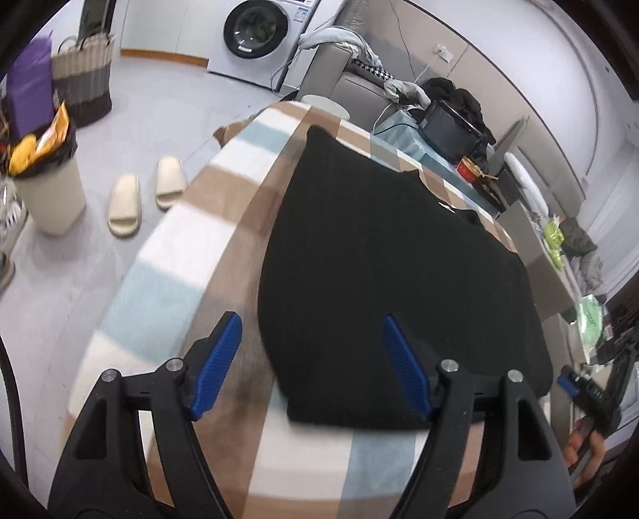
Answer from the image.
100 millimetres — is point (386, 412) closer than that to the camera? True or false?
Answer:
false
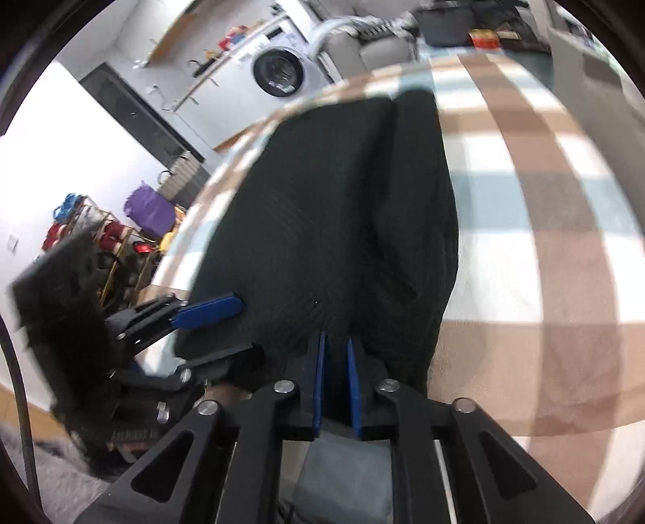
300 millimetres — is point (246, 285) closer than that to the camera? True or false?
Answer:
true
